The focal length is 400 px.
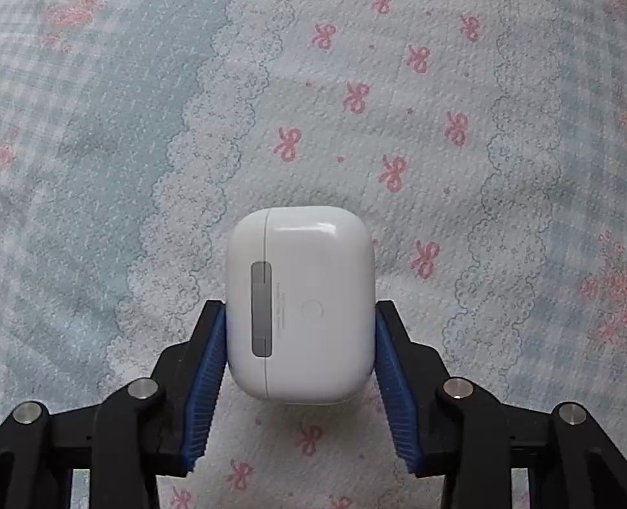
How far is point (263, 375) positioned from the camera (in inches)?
4.04

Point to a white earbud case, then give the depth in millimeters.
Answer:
(300, 304), 104 millimeters

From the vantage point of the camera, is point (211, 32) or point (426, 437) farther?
point (211, 32)

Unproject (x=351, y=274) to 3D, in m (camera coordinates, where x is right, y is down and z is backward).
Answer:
(0.010, 0.005, -0.105)

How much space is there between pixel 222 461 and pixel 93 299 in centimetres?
10.1

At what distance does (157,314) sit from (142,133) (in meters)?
0.09

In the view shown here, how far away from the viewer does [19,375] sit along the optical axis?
17.6 cm

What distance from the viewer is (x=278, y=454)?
0.16 meters

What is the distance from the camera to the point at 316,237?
106 millimetres

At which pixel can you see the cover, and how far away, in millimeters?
[361, 28], 175 millimeters

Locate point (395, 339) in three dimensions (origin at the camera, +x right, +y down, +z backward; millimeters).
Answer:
(20, 21, -96)

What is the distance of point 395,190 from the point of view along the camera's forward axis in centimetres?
16.7

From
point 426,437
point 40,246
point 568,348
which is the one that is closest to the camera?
point 426,437

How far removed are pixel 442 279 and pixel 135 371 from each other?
0.15 meters

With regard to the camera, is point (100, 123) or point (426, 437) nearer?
point (426, 437)

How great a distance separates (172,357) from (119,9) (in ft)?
0.71

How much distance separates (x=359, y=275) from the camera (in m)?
0.11

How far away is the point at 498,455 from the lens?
0.06m

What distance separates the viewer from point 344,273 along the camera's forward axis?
104mm
